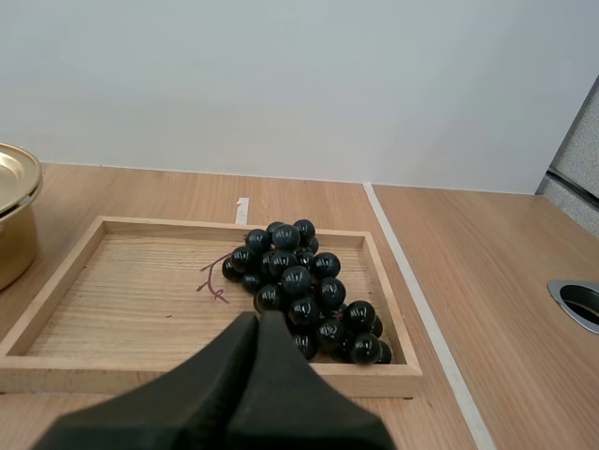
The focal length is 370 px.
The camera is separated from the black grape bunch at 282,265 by 0.262 metres.
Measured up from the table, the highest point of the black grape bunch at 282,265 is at 0.064 metres.
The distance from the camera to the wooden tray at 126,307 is 0.270 metres.
